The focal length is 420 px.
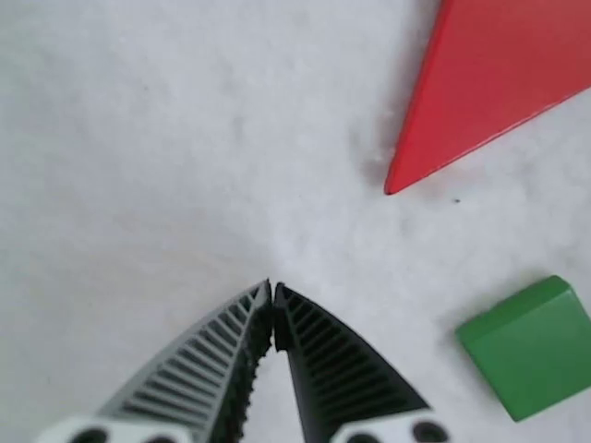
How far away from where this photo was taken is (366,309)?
0.435ft

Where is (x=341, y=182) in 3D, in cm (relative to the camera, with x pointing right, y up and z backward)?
(1.4, 1.2, -12.4)

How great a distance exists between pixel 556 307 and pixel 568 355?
0.015 m

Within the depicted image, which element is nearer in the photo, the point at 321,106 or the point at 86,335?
the point at 321,106

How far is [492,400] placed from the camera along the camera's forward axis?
0.450 feet

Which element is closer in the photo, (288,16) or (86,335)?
(288,16)

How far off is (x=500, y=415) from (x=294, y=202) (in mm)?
98

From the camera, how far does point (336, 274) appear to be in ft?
0.429

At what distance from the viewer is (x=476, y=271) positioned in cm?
12.8

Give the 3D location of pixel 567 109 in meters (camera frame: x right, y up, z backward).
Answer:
(0.075, 0.031, -0.115)

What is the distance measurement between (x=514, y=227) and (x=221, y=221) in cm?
8.8

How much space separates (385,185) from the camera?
119mm

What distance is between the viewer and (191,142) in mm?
124

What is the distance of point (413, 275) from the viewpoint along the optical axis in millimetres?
129

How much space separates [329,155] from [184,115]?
44 mm

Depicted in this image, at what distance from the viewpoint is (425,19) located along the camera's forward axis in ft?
0.369

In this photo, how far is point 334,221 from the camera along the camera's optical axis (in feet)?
0.416

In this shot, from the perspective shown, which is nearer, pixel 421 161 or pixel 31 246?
pixel 421 161

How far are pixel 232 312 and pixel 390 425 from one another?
0.050 meters

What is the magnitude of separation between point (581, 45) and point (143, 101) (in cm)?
11.7

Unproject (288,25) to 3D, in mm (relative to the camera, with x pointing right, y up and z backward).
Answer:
(-2, 54, -115)
